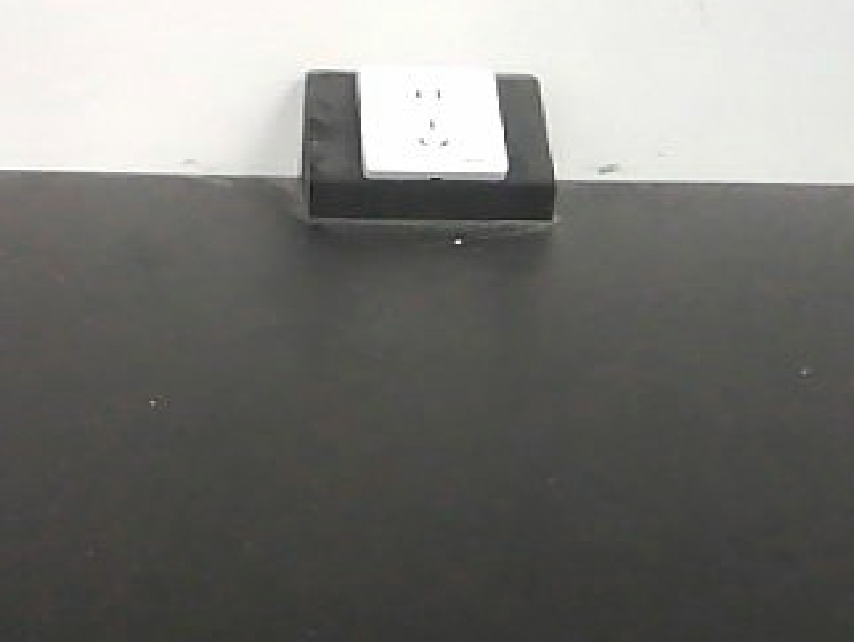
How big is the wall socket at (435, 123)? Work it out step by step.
Physical span ≈ 8.5 cm
Edges: (362, 123), (502, 123)
Span in pixels = 502 − 362 = 140 px
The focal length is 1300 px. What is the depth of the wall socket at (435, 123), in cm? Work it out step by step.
Depth = focal length × physical span ÷ span in pixels = 1300 × 8.5 ÷ 140 = 78.9 cm
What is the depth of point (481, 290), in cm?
67.4
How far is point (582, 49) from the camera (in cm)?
82.2
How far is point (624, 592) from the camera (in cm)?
42.8
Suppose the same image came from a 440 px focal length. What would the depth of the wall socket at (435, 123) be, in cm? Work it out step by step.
Depth = focal length × physical span ÷ span in pixels = 440 × 8.5 ÷ 140 = 26.7 cm
